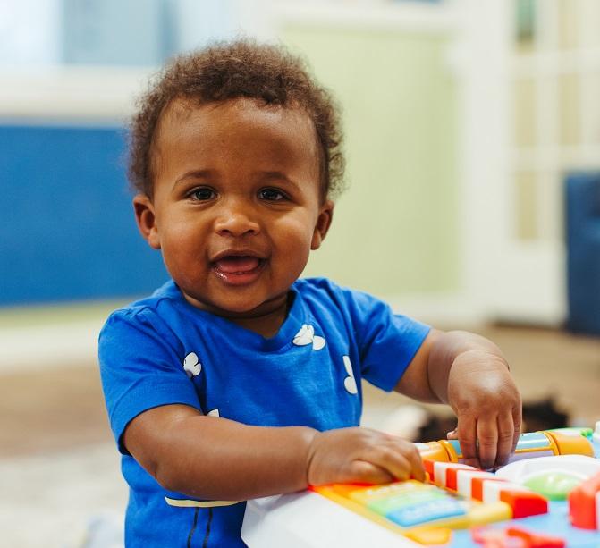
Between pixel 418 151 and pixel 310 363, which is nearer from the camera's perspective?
pixel 310 363

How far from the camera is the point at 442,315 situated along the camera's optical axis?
354cm

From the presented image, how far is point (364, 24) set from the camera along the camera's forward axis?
11.0 feet

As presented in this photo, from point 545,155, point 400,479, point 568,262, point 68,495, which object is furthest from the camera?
point 545,155

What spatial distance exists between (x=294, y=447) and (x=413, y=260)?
9.93 ft

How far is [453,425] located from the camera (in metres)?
1.35

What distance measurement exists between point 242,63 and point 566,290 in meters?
1.95

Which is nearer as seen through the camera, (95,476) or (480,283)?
(95,476)

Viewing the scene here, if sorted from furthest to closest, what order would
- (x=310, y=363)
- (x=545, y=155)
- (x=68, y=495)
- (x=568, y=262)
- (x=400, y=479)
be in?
(x=545, y=155)
(x=568, y=262)
(x=68, y=495)
(x=310, y=363)
(x=400, y=479)

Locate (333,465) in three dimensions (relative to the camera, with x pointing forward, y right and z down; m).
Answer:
(0.52, 0.02, 0.11)

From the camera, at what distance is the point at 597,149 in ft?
10.2

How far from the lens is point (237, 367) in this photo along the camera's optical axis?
0.69 m

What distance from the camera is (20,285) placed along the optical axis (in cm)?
279

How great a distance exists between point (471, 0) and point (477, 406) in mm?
3088

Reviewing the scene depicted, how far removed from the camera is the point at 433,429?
1.35m

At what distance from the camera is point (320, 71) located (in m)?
3.25

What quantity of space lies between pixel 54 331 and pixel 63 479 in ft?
4.78

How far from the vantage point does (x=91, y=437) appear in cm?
177

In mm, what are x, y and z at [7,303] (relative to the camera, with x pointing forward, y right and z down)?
(2777, -898, 91)

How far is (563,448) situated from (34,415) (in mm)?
1623

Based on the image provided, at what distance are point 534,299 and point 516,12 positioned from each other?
3.50 ft

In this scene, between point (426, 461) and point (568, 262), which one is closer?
point (426, 461)

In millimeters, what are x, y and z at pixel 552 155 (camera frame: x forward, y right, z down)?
(3273, 913, -431)
